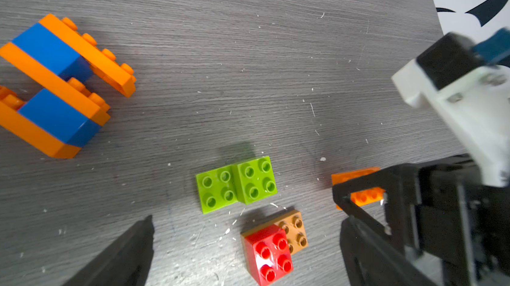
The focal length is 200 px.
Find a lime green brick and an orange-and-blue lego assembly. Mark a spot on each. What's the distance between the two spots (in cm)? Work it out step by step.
Lime green brick: pixel (215, 181), depth ≈ 17.7 cm
Orange-and-blue lego assembly: pixel (57, 121), depth ≈ 12.9 cm
Difference across the image ≈ 10.6 cm
Depth difference = 17.7 - 12.9 = 4.8 cm
Total distance = √(difference across the image² + depth difference²) = √(10.6² + 4.8²) = 11.6 cm
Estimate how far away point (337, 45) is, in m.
0.290
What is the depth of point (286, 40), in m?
0.256
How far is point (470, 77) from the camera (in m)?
0.124
